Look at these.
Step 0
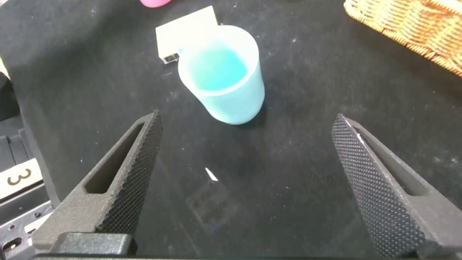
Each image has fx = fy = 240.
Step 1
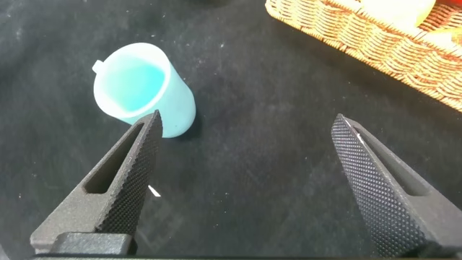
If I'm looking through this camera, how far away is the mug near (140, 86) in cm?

about 26.2 cm

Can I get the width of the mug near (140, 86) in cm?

about 7.2 cm

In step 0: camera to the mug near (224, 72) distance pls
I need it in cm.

about 27.3 cm

